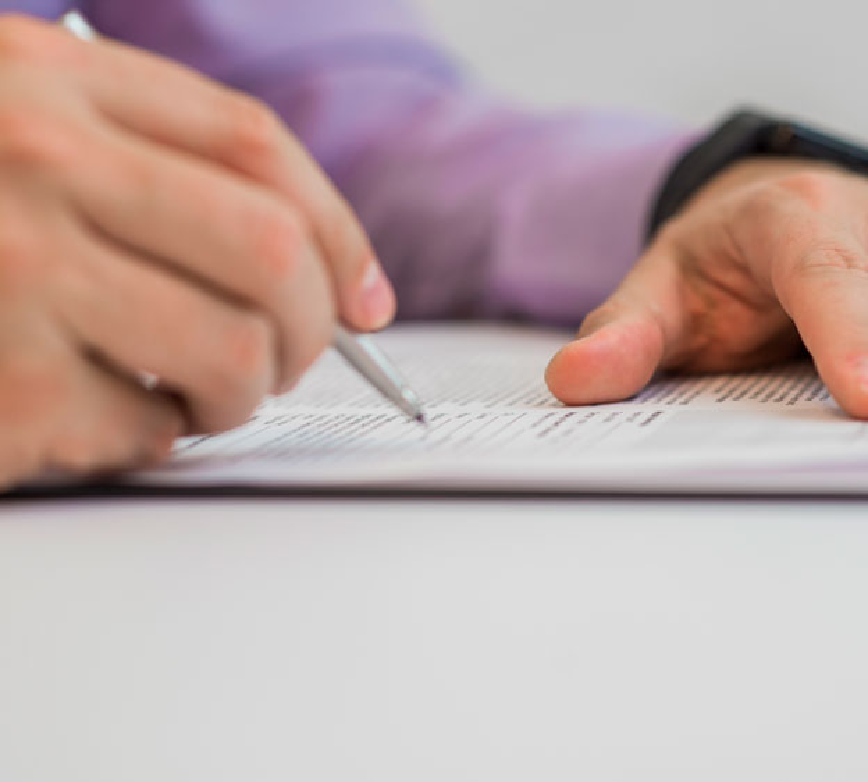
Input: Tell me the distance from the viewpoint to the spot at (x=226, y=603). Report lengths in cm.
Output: about 29.0 cm
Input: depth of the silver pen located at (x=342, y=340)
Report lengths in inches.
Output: about 13.6 in
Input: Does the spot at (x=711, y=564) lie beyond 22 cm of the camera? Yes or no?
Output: yes
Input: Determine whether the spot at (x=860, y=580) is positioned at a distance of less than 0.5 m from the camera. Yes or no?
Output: yes
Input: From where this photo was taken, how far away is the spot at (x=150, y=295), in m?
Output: about 0.304 m
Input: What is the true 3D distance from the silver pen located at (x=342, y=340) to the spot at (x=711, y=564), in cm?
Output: about 9.5 cm
